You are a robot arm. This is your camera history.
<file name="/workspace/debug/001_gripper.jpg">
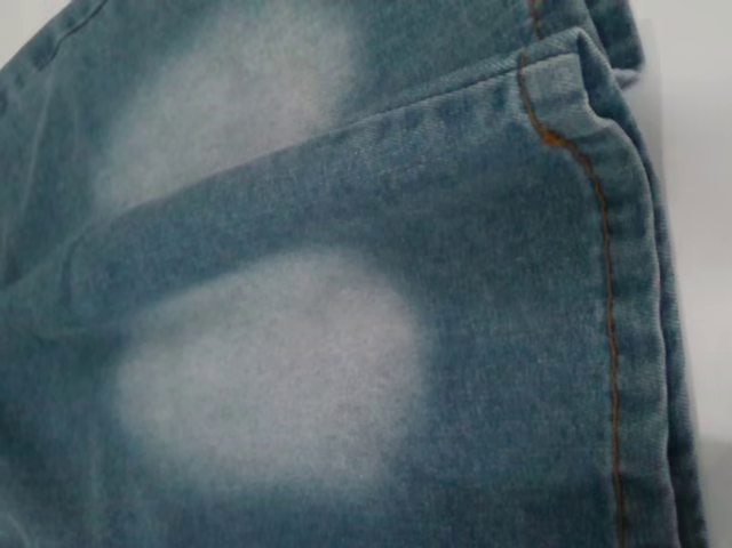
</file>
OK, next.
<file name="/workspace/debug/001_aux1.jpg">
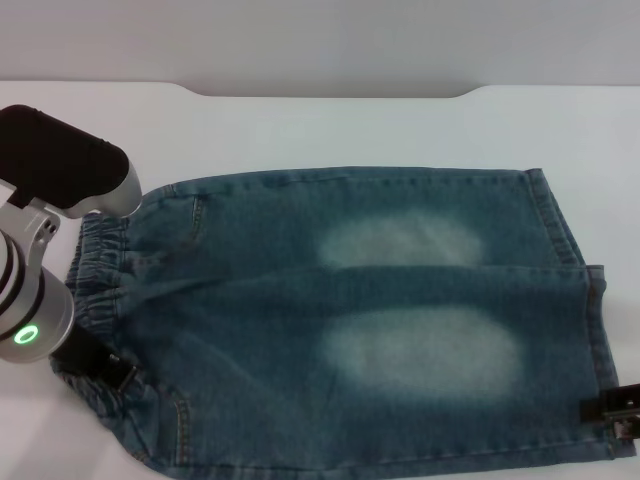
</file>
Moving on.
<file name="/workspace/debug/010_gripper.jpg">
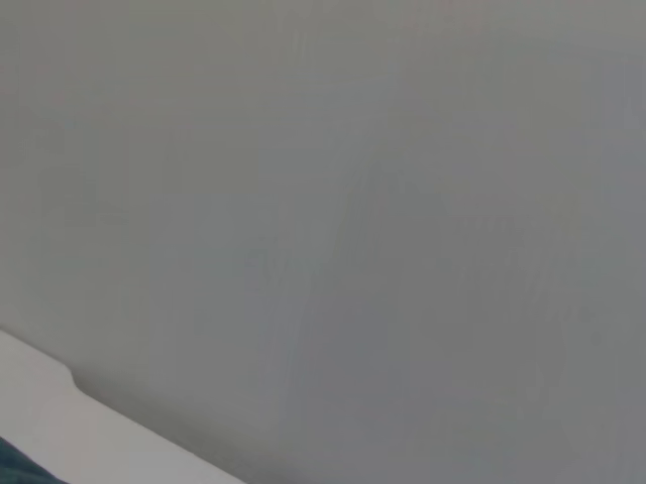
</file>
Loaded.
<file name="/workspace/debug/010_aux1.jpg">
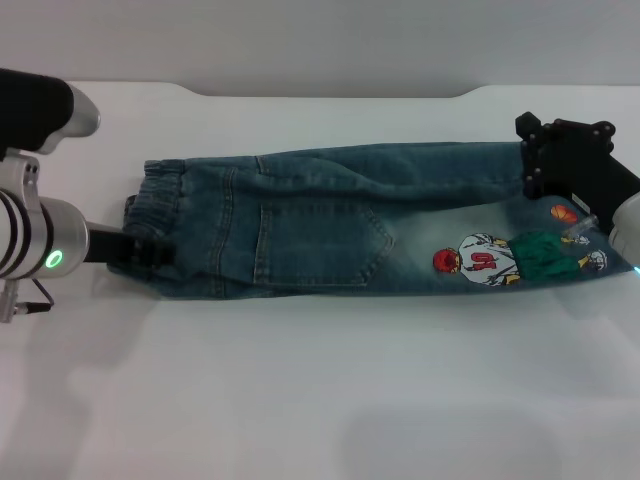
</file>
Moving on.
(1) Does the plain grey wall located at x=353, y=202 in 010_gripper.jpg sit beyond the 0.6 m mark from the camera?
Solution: No
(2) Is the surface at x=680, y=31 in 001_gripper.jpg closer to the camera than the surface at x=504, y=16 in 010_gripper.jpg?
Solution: Yes
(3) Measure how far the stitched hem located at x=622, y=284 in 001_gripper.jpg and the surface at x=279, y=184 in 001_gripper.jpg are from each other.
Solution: Approximately 0.121 m
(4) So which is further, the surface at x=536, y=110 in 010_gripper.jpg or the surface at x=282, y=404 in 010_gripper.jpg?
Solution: The surface at x=282, y=404 in 010_gripper.jpg
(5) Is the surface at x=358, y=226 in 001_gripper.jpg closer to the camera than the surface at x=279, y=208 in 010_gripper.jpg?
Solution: Yes
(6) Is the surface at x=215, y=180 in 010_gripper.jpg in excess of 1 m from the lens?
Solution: No
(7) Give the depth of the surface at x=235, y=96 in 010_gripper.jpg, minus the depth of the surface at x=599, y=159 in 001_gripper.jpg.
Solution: 0.239 m
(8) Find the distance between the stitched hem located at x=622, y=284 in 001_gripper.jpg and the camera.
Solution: Approximately 0.192 m
